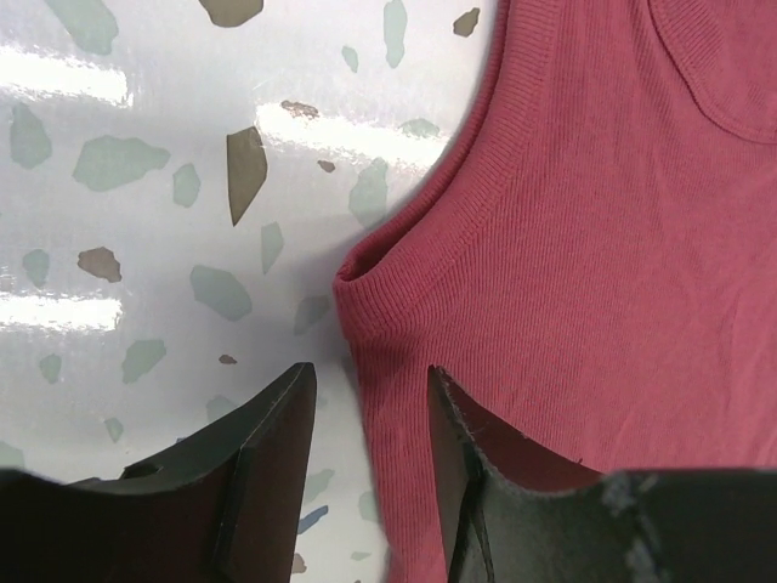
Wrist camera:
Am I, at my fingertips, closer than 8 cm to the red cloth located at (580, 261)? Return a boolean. False
